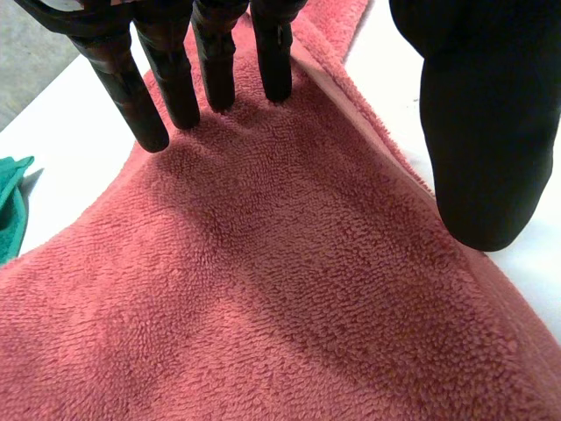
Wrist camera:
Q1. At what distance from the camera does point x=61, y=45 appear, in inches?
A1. 26.9 in.

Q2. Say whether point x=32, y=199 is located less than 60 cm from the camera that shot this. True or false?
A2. True.

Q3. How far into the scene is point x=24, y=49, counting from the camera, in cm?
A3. 64.1 cm.

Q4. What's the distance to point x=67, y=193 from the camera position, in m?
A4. 0.291 m.

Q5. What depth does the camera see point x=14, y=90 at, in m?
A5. 0.642 m.

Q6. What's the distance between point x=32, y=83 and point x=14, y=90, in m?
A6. 0.035 m.

